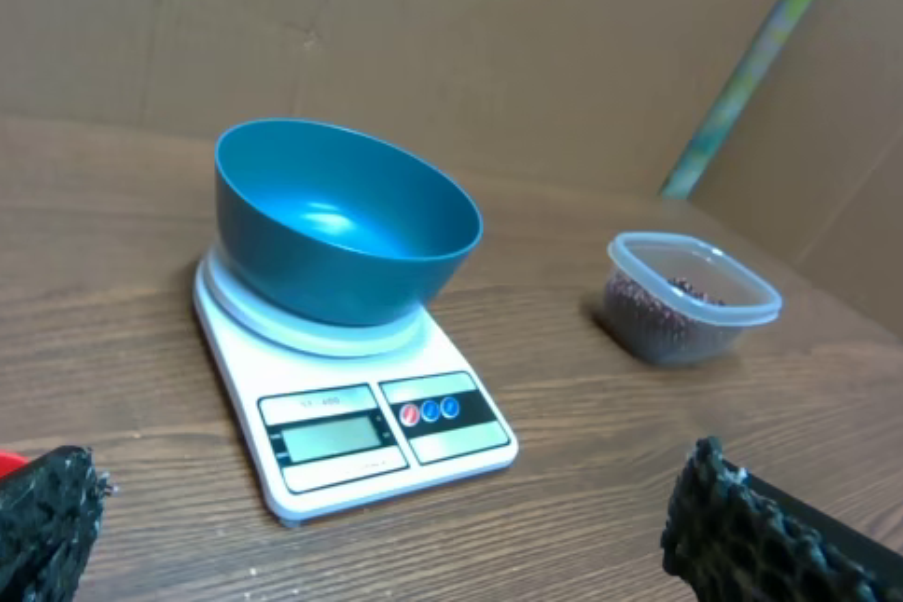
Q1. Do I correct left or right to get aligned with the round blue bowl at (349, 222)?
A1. left

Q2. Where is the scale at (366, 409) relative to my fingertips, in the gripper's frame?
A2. left by 1.6 cm, down by 14.1 cm, forward by 19.0 cm

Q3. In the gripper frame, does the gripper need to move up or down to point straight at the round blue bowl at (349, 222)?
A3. down

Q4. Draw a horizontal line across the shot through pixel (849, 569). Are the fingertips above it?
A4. yes

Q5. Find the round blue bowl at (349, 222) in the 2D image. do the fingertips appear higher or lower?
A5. lower

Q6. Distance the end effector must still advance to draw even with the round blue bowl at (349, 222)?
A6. 34.5 cm

